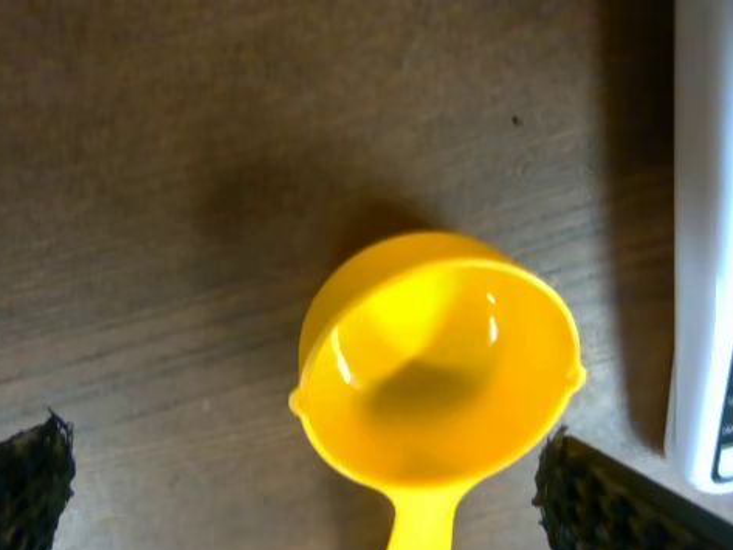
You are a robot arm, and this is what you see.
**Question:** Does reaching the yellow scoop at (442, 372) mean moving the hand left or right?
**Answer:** right

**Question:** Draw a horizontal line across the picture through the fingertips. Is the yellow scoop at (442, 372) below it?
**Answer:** no

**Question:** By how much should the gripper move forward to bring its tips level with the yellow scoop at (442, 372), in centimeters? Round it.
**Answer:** 4 cm

